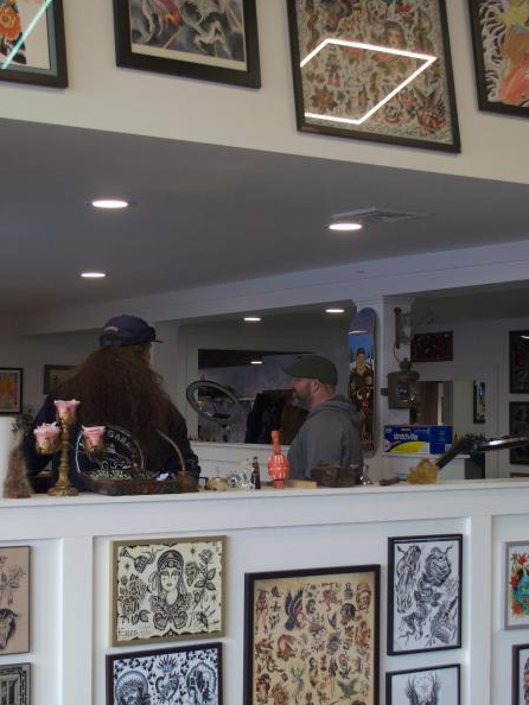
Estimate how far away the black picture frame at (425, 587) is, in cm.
338.9
